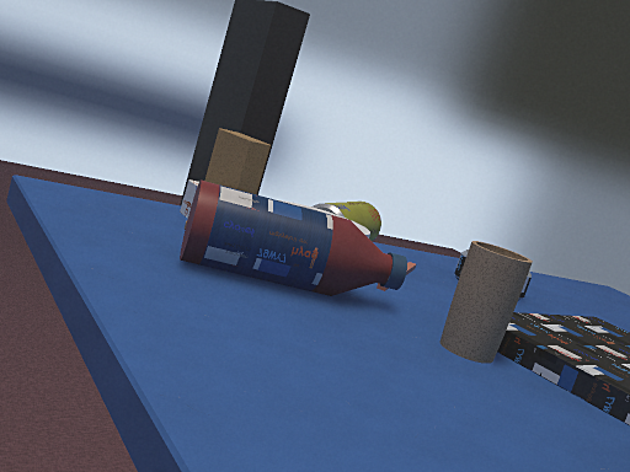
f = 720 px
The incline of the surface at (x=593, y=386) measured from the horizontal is 90 deg.
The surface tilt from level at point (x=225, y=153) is 90 deg.
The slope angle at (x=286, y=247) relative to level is 83 deg.
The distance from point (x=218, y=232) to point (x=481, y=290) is 203mm.
